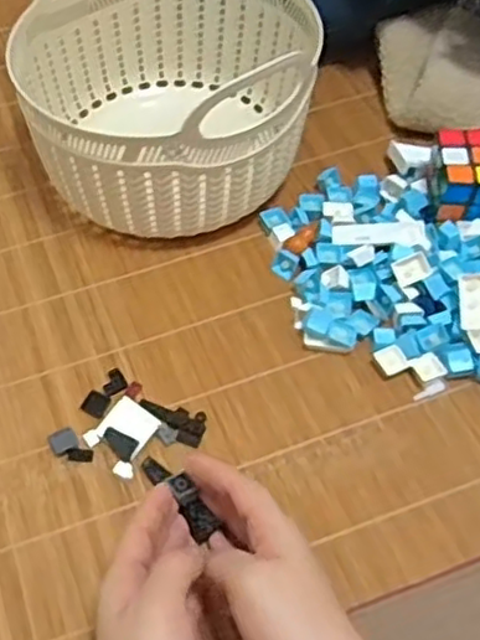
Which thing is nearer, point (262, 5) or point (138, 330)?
point (138, 330)

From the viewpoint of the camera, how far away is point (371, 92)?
707 mm

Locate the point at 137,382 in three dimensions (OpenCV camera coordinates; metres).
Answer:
(-0.071, 0.043, 0.523)

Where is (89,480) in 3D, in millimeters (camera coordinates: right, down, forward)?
(-96, 101, 482)

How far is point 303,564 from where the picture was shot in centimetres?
37.7

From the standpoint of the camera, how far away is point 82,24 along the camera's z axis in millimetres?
629

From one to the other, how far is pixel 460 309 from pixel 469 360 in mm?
36

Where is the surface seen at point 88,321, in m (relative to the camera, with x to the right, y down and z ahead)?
(-0.111, 0.001, 0.553)

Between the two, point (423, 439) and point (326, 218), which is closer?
point (423, 439)

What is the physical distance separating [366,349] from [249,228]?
0.14 meters

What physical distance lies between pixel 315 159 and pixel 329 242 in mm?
107

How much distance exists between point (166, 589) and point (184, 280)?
26.7 centimetres

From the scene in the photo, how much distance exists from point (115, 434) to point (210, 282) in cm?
14.5

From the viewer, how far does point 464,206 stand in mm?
577

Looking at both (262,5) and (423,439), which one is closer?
(423,439)

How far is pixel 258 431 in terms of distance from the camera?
0.51m

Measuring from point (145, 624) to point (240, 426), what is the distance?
0.18 m

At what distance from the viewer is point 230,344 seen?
544 millimetres

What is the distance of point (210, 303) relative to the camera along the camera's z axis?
1.872ft

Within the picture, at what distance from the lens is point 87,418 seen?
0.51 meters

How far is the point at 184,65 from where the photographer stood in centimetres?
69.8
